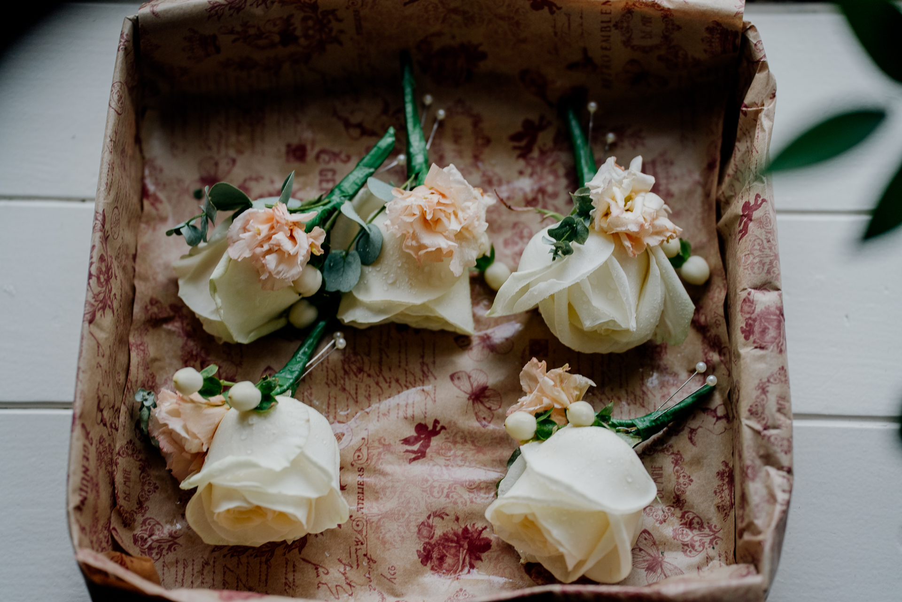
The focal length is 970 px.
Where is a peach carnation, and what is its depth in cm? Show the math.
Pixel: (441, 219)
Opposite edges: (392, 189), (487, 247)
Size in the image = √((487 − 392)² + (247 − 189)²) = 111 px
Physical size ≈ 3.9 cm
Distance = focal length × physical size / size in the image = 970 × 3.9 / 111 = 34.1 cm
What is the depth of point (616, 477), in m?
0.310
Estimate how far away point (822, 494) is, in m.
0.360
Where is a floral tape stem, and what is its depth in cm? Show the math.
Pixel: (413, 126)
Opposite edges: (405, 52), (419, 184)
Size in the image = √((419 − 405)² + (184 − 52)²) = 133 px
Physical size ≈ 5.2 cm
Distance = focal length × physical size / size in the image = 970 × 5.2 / 133 = 37.9 cm
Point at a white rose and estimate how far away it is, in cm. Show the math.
Pixel: (599, 294)
Opposite edges: (507, 281), (693, 309)
Size in the image = √((693 − 507)² + (309 − 281)²) = 188 px
Physical size ≈ 6.6 cm
Distance = focal length × physical size / size in the image = 970 × 6.6 / 188 = 34.1 cm
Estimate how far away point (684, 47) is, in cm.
37.6
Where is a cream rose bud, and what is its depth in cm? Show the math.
Pixel: (574, 503)
Opposite edges: (496, 534), (649, 477)
Size in the image = √((649 − 496)² + (534 − 477)²) = 163 px
Physical size ≈ 5.3 cm
Distance = focal length × physical size / size in the image = 970 × 5.3 / 163 = 31.5 cm
